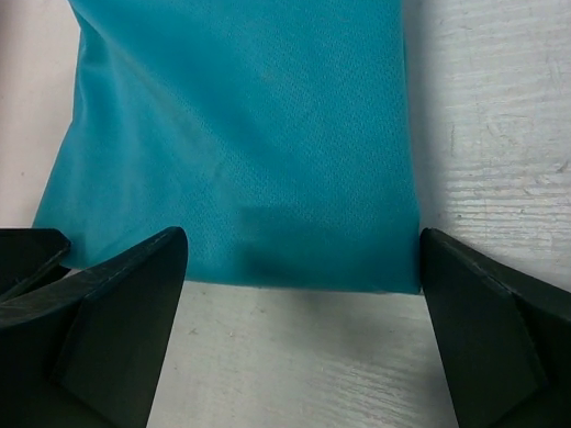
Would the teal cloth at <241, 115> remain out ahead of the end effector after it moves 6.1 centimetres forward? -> nope
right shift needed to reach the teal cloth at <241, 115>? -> nope
